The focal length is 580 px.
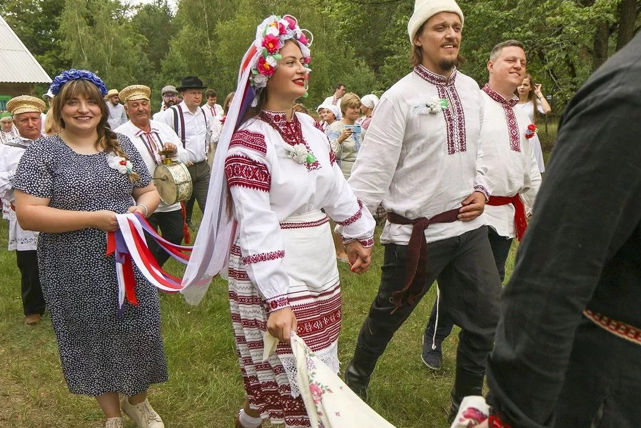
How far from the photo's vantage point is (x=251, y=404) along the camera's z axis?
2.87 m

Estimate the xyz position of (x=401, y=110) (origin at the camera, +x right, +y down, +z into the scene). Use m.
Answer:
(0.44, -0.56, 3.14)

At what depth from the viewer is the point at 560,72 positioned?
14.9 meters

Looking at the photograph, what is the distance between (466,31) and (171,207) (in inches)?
374

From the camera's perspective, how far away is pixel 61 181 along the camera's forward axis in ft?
9.61

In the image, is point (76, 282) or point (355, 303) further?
point (355, 303)

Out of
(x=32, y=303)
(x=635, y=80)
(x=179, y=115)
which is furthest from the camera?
(x=179, y=115)

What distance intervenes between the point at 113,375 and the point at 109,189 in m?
1.02

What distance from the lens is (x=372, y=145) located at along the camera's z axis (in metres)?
3.20

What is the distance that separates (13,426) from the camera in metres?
3.65

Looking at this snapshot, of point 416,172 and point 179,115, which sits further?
point 179,115

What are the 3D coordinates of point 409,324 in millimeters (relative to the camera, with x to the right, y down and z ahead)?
(751, 930, 4874)

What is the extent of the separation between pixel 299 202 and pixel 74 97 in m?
1.36

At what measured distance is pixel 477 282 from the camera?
3197 mm

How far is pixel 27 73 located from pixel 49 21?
22.9 m

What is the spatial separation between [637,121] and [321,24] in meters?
32.5

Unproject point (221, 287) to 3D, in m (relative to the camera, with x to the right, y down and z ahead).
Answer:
(-0.98, 0.73, 5.74)

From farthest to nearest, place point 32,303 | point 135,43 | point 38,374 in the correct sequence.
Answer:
point 135,43 → point 32,303 → point 38,374

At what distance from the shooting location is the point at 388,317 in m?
3.32

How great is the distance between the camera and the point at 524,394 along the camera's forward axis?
3.73 feet

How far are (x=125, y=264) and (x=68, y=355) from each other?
60cm

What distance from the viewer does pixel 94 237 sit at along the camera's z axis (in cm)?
303
